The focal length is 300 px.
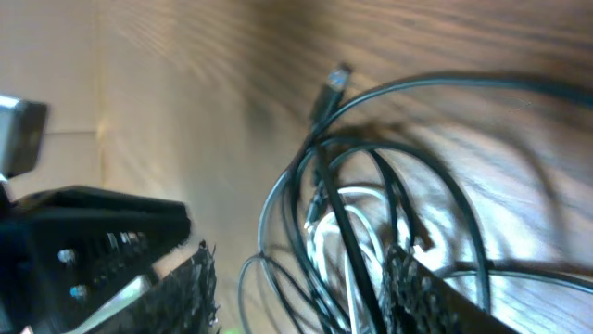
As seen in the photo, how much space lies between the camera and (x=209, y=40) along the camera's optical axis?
30.5 centimetres

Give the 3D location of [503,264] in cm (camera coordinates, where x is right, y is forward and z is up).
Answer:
(9.6, 13.6, -4.5)

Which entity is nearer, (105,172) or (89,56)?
(89,56)

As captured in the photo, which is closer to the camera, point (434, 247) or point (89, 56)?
point (434, 247)

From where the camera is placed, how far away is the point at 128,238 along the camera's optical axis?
168 mm

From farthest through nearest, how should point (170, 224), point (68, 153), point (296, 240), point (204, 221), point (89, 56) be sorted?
point (68, 153)
point (89, 56)
point (204, 221)
point (296, 240)
point (170, 224)

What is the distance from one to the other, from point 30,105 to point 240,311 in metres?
0.269

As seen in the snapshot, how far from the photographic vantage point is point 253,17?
24.8 centimetres

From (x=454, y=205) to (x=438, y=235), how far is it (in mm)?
19

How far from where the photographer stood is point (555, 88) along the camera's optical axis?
0.116 m

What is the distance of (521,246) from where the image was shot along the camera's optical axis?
13.1cm

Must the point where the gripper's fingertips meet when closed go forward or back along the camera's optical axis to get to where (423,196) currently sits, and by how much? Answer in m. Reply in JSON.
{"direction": "forward", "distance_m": 0.066}

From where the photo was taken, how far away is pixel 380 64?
0.170 meters

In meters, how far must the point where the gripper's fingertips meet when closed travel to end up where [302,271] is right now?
0.156

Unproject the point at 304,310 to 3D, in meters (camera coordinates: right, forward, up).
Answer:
(0.009, 0.248, -0.120)

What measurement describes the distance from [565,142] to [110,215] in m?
0.218

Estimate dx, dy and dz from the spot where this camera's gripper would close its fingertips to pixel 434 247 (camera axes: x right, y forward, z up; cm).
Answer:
(7.5, 6.5, -0.9)

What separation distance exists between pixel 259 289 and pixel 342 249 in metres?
0.126

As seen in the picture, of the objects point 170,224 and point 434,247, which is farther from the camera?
point 170,224

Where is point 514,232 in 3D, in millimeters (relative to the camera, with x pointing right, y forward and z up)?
(98, 132, -30)

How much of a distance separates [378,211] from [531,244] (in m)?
0.075

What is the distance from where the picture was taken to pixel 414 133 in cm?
16.0

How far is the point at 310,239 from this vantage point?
23.1 cm

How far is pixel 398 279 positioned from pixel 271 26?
0.213 metres

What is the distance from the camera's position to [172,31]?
0.369 meters

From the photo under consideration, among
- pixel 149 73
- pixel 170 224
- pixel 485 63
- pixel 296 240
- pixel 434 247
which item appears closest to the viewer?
pixel 485 63

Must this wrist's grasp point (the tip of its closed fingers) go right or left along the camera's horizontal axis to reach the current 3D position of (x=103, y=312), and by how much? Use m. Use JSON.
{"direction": "left", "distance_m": 0.106}
